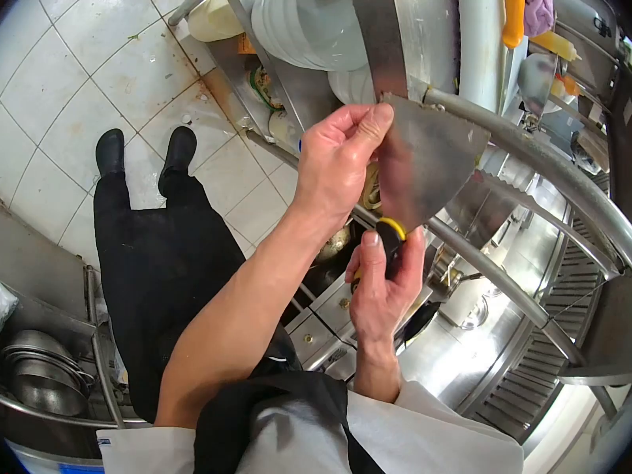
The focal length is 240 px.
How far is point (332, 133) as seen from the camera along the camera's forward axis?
0.20 m

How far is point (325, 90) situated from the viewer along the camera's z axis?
45.6cm

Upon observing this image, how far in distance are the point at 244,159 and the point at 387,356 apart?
39.80 inches

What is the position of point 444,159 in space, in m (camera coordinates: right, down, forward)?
(0.103, -0.061, 0.168)

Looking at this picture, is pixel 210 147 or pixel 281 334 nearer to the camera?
pixel 281 334

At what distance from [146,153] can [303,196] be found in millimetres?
845

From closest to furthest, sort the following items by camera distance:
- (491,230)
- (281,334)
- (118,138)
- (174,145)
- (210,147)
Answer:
1. (491,230)
2. (281,334)
3. (118,138)
4. (174,145)
5. (210,147)

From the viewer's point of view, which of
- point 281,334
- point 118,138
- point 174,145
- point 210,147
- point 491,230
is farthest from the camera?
point 210,147

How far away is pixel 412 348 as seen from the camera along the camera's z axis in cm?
175.5

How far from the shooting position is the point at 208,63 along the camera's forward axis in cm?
65.6

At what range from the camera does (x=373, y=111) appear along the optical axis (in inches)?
7.19

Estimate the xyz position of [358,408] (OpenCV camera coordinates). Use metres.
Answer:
(0.049, 0.199, 0.227)

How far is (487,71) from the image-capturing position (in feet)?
0.49

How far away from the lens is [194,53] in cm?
60.3

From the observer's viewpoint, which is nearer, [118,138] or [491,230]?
[491,230]

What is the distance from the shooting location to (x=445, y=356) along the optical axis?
6.000ft

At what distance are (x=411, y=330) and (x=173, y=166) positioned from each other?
185.7 centimetres

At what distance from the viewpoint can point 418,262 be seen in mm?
211

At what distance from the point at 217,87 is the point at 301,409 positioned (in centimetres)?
100.2

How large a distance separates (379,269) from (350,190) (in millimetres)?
80

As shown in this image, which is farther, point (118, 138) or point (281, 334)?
point (118, 138)

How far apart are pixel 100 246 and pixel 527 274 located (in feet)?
10.16

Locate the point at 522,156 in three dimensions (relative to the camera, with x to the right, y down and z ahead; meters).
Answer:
(0.154, -0.059, 0.125)
